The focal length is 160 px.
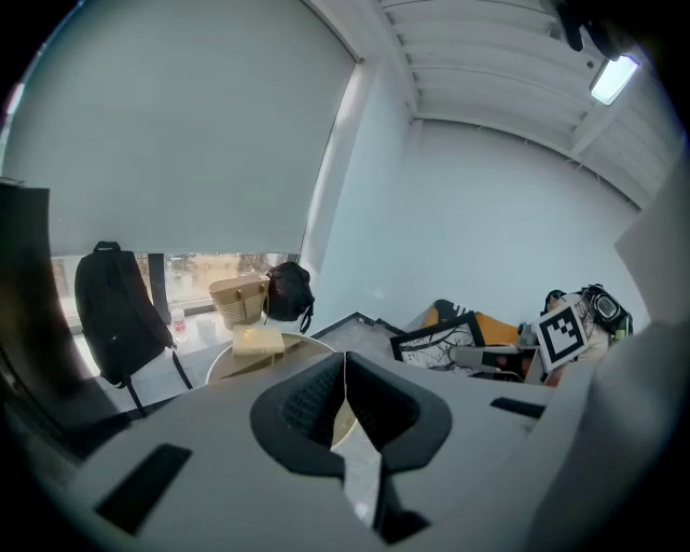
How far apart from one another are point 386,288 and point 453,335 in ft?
6.072

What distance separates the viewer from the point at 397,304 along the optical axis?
1.992 metres

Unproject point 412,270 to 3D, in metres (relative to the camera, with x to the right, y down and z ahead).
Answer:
(0.827, -0.027, 1.870)

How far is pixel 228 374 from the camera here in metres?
0.507

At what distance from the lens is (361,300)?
7.098 feet

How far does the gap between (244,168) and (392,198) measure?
165.3 centimetres

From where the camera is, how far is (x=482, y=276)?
1479 mm

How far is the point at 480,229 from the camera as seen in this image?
1460 millimetres

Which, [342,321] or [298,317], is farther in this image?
[342,321]

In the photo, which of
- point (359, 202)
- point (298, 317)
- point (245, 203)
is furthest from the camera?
point (359, 202)

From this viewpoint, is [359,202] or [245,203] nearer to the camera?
[245,203]

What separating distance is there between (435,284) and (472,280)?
0.430m

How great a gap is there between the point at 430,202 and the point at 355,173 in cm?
111.4

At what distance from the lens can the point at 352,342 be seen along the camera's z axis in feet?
5.427

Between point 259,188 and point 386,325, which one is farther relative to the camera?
point 386,325

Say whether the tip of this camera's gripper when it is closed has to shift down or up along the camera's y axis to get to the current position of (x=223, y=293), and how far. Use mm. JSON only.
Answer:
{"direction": "down", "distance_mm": 55}

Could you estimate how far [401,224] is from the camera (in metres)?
1.884

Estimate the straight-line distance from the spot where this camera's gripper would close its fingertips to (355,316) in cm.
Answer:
213.9

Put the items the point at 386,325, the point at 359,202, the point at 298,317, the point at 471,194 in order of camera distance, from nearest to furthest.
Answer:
the point at 298,317 < the point at 359,202 < the point at 471,194 < the point at 386,325

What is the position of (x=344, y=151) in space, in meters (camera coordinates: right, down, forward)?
(0.007, -0.871, 1.017)

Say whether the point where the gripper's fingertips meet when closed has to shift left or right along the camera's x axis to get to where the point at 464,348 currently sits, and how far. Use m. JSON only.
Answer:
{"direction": "right", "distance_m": 0.168}

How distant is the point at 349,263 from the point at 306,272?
59.2 centimetres

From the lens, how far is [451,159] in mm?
1513

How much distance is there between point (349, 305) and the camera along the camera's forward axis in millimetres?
1896

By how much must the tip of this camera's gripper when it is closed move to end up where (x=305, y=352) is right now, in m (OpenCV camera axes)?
(-0.219, 0.393, 0.735)

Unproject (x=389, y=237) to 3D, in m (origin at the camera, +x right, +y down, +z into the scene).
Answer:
(0.576, -0.432, 1.967)

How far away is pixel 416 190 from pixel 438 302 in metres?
1.358
